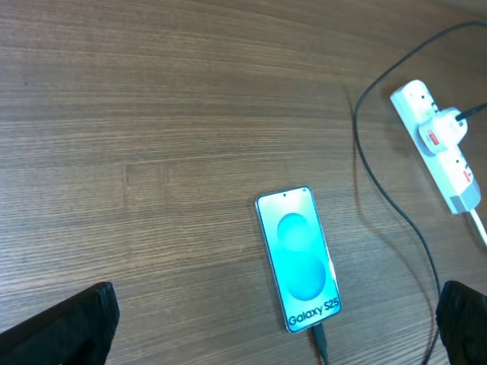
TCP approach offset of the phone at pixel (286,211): 239 millimeters
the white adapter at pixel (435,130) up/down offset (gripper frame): down 56 millimeters
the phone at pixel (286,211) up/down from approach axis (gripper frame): down 113 millimeters
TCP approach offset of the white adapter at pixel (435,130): 355 millimeters
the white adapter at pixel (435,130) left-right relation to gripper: right
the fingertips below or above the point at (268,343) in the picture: above
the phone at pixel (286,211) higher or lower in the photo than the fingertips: higher
